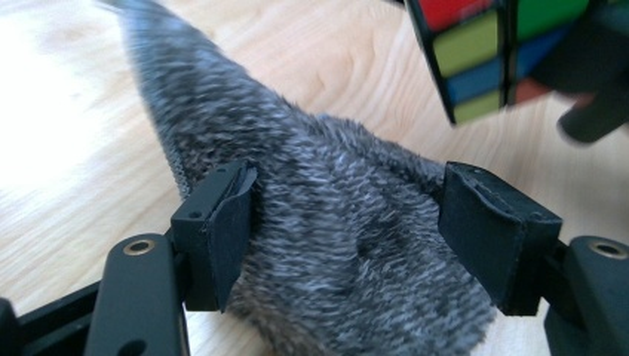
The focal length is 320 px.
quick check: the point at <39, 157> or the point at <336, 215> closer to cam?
point at <336, 215>
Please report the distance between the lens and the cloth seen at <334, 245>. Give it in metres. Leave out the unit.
0.120
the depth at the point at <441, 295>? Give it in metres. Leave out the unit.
0.114
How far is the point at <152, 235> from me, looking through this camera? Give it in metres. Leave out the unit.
0.071
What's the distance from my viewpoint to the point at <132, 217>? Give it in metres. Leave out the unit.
0.154
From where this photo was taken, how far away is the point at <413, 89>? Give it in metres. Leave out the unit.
0.263
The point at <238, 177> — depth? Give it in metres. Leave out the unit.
0.092
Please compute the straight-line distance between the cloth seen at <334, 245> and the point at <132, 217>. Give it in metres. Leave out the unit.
0.101
